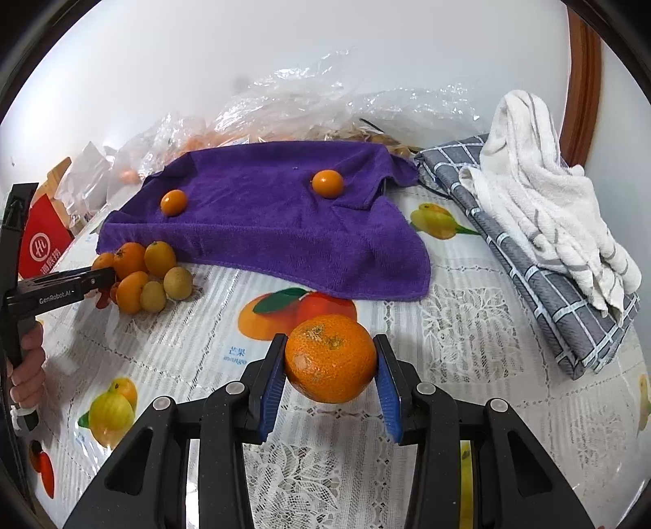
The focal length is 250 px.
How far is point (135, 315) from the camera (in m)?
0.173
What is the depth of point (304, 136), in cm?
32.8
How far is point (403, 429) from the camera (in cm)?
6.3
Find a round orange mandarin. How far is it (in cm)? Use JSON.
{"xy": [330, 358], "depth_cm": 9.3}
